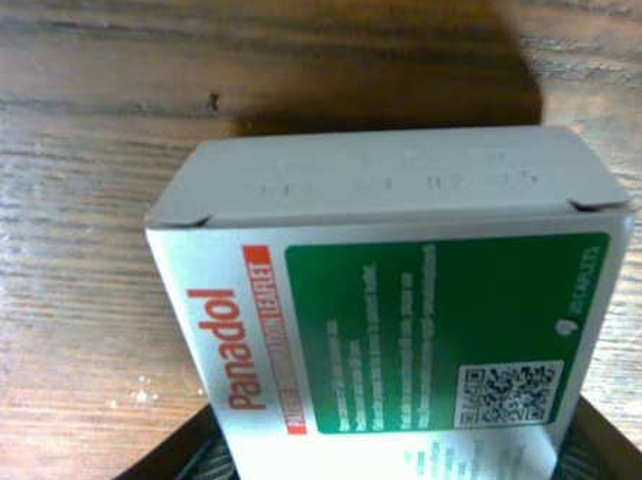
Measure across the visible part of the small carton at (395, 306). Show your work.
True size: about 5.2 cm
Endpoints: (175, 308), (607, 306)
Size in the image = sqrt((607 - 175)^2 + (308 - 306)^2) = 432 px
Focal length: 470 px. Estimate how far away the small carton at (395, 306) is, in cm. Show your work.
Distance from the camera = focal length * true size / size in the image = 470 * 5.2 / 432 = 5.7 cm
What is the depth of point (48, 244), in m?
0.080
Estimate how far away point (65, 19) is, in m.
0.061
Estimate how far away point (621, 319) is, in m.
0.092
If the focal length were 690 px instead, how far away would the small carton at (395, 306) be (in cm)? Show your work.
Distance from the camera = focal length * true size / size in the image = 690 * 5.2 / 432 = 8.3 cm
